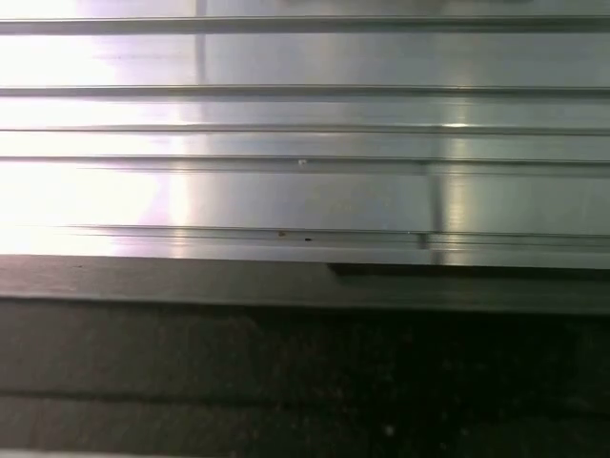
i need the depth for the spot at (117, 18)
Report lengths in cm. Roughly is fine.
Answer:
It's 22 cm away.
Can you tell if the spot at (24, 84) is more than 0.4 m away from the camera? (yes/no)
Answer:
no
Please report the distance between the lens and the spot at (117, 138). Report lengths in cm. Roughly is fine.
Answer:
It's roughly 23 cm from the lens.
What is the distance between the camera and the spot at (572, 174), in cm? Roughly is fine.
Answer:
Depth: 22 cm.
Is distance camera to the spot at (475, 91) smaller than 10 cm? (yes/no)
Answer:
no
